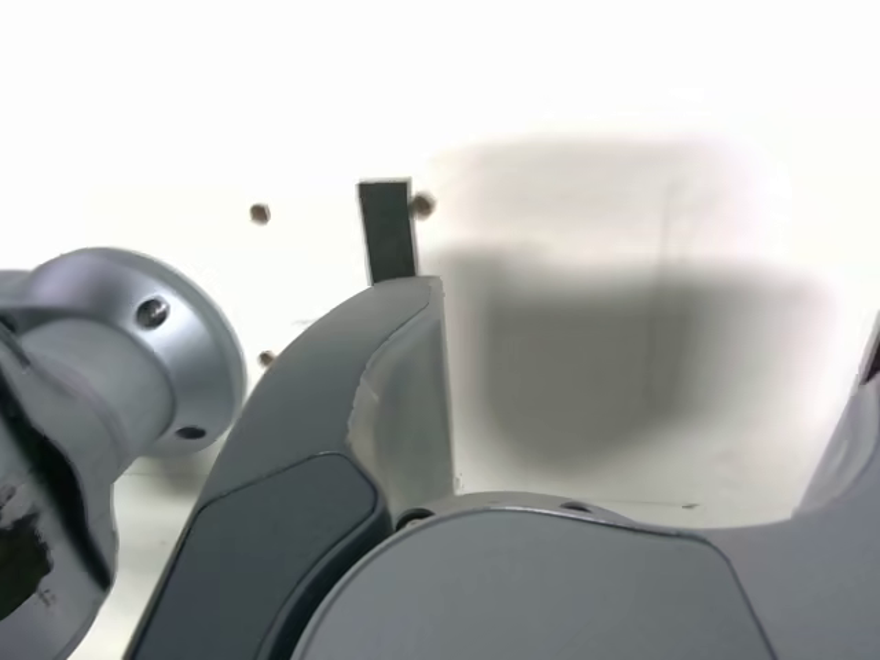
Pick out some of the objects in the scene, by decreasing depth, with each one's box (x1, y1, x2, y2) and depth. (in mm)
- black rectangular strip: [359, 180, 418, 283]; 207 mm
- gray metal flanged cylinder: [0, 249, 246, 660]; 205 mm

